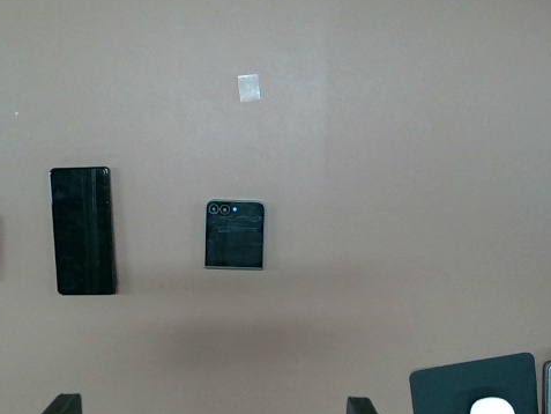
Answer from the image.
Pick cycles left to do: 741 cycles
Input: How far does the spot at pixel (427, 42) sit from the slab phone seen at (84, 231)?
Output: 46.7 cm
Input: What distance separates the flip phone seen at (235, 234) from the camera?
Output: 54.8 cm
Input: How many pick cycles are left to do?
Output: There are 741 pick cycles left to do.
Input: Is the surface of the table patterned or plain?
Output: Plain, without a pattern
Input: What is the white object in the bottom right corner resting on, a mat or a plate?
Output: Mat
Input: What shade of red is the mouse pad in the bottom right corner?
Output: The mouse pad isn't red; it is dark, close to black.
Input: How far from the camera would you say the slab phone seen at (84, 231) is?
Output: 53.1 cm
